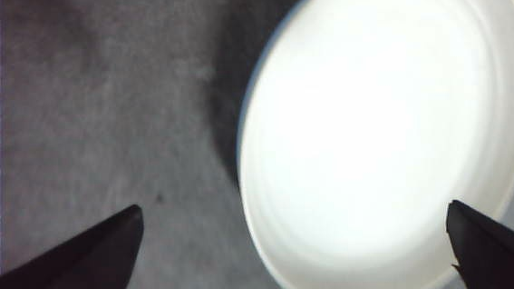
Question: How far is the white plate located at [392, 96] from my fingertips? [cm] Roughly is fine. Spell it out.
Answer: Fourteen centimetres

